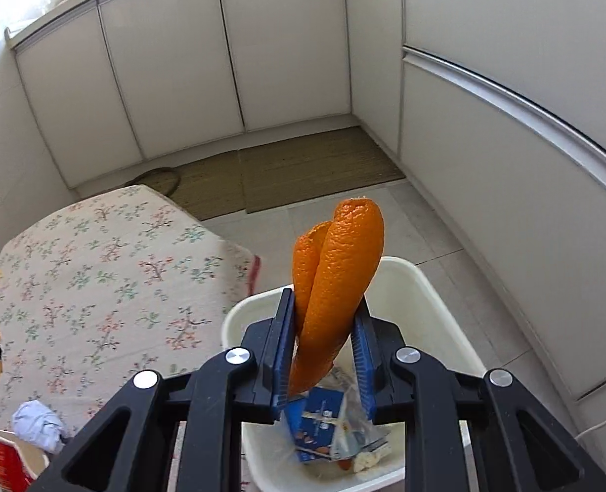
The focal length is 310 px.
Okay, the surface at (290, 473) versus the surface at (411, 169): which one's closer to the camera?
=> The surface at (290, 473).
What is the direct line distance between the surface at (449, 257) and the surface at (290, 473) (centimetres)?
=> 55.9 cm.
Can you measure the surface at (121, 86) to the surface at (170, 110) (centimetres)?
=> 20.8 cm.
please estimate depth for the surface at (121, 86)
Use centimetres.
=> 78.3 cm.
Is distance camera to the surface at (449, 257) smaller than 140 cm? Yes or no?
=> Yes.
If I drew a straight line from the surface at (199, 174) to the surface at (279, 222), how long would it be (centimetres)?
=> 43.0 cm.
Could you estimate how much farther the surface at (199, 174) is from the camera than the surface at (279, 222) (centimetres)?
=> 22.7 cm.
